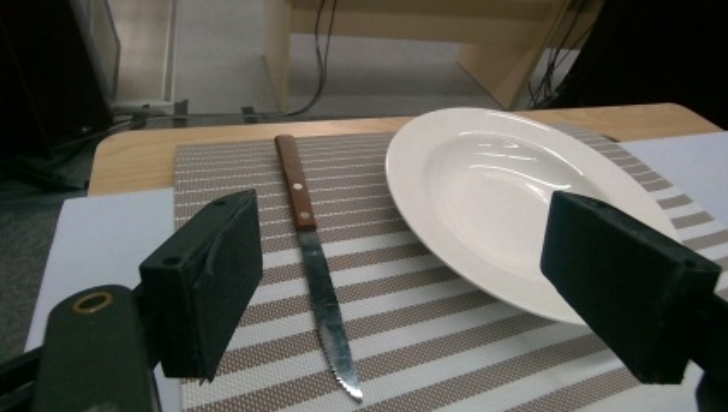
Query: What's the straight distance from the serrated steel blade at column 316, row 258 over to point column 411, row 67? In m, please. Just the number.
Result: 2.1
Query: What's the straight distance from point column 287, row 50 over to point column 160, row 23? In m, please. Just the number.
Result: 1.0
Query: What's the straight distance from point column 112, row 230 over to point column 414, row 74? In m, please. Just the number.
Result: 2.0
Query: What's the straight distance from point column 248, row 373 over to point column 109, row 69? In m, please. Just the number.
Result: 1.4
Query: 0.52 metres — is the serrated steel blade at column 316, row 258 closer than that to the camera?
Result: yes
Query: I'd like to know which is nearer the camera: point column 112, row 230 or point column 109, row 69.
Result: point column 112, row 230
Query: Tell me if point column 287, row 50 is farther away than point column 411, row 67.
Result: no
